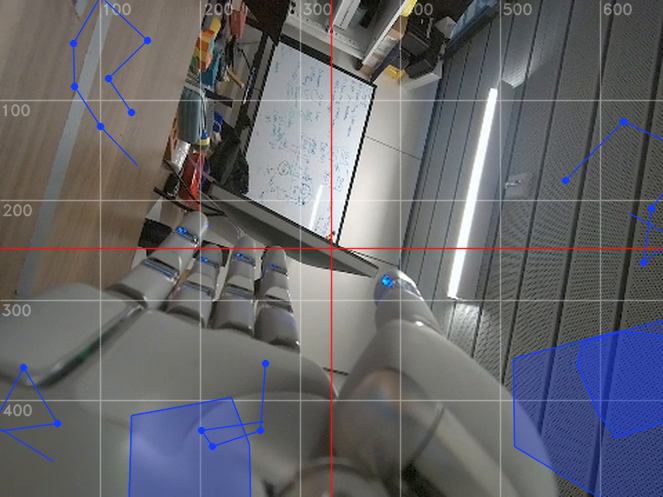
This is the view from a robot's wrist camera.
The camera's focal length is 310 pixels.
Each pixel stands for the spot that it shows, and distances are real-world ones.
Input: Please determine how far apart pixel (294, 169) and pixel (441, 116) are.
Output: 1.40 metres
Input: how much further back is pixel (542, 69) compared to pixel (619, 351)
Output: 0.71 metres
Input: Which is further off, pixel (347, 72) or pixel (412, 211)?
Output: pixel (412, 211)
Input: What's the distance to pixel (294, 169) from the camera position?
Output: 2.11 metres
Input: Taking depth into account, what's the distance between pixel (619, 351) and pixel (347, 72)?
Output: 2.06 metres
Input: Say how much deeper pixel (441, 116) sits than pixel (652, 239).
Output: 1.43 metres
